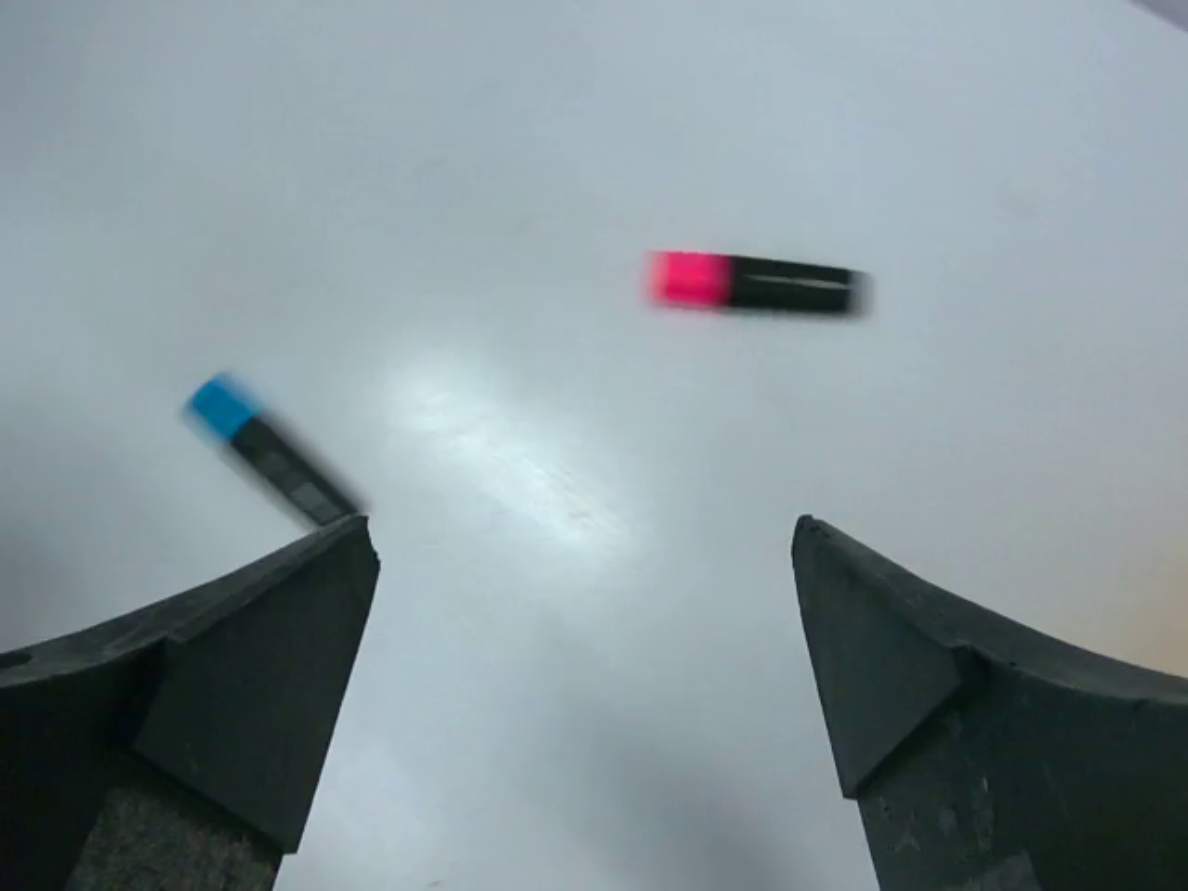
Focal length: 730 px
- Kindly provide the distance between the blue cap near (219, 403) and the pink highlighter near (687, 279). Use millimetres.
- About 241 millimetres
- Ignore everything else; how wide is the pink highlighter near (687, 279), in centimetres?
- About 2.5 centimetres
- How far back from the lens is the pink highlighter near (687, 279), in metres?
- About 0.362 metres
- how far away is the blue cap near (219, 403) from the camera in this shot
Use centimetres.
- About 36.1 centimetres
